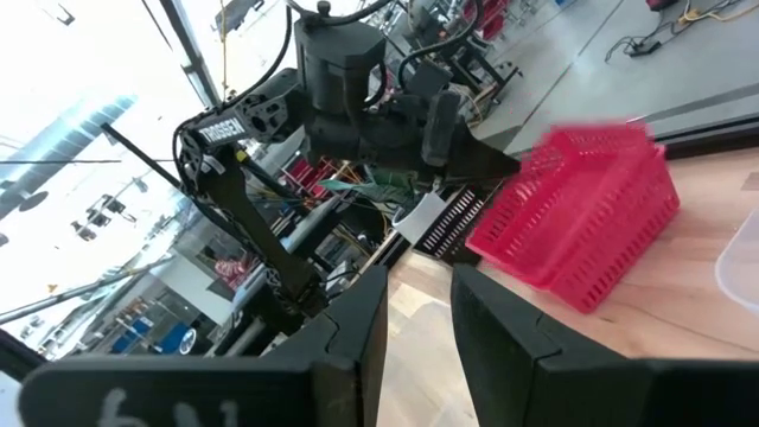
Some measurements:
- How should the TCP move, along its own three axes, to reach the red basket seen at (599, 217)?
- right by 154 millimeters, then down by 48 millimeters, then forward by 179 millimeters
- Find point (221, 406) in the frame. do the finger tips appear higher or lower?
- higher
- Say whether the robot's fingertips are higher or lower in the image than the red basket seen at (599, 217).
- lower
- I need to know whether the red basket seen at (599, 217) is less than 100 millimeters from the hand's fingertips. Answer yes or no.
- no
